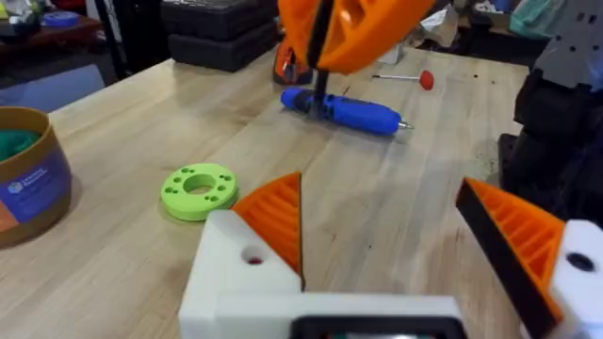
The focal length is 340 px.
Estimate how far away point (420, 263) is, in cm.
35.2
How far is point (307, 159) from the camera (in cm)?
49.2
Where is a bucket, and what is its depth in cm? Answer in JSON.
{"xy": [34, 170], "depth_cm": 33.3}
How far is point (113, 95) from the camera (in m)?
0.635
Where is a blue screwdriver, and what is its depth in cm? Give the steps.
Position in the image: (365, 116)
Edge pixels: (281, 95), (412, 128)
Apparent size = sqrt((412 - 281)**2 + (128 - 95)**2) = 135 px
Physical size ~ 22.7 cm
Distance = focal length * physical size / apparent size = 340 * 22.7 / 135 = 57.2 cm
